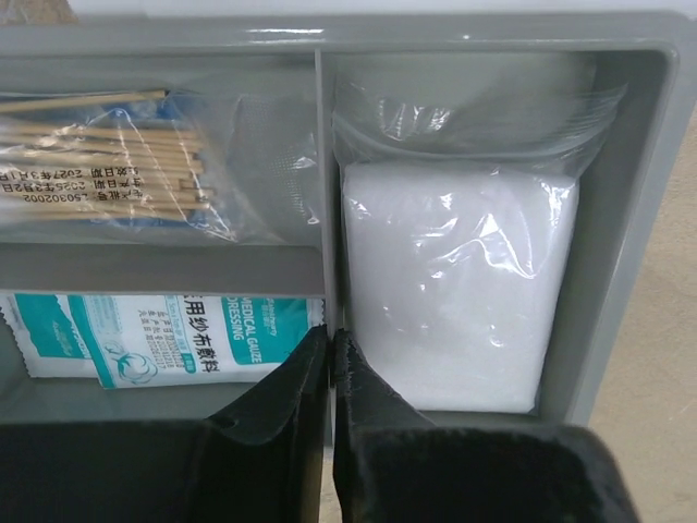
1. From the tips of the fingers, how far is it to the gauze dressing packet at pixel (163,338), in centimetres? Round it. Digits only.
7
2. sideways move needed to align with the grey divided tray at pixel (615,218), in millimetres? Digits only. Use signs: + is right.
81
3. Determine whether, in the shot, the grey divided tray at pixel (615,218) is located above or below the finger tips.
above
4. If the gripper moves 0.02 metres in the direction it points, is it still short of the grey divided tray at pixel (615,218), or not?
no
